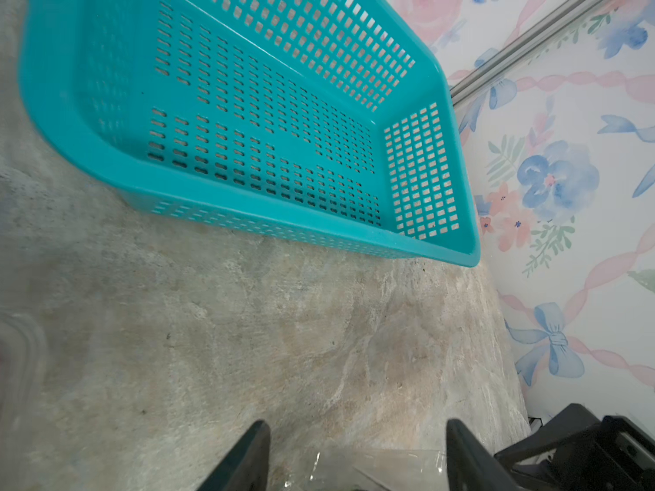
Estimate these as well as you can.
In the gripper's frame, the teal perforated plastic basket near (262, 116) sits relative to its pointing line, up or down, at 8.1 centimeters up.
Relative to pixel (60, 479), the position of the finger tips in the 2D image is higher.
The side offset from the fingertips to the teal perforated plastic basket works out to 9.5 centimeters left.
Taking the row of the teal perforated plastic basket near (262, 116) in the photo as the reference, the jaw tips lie below it.
